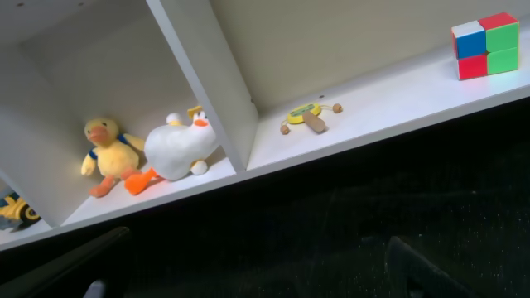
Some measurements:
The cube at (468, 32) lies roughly 321 millimeters from the fingertips.
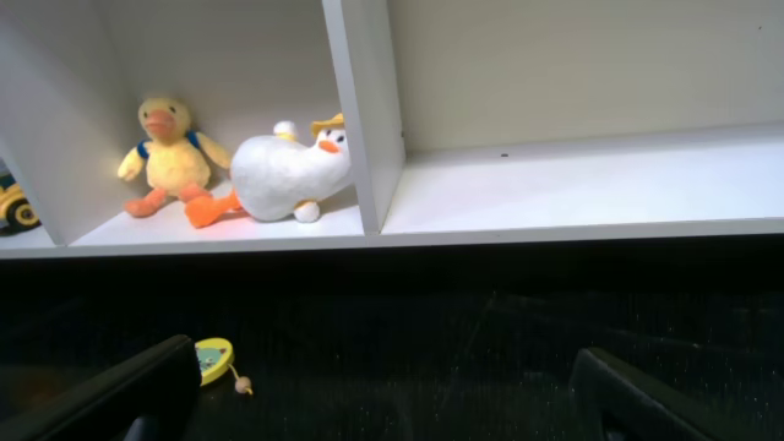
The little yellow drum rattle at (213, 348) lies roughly 298 millimeters from the fingertips.
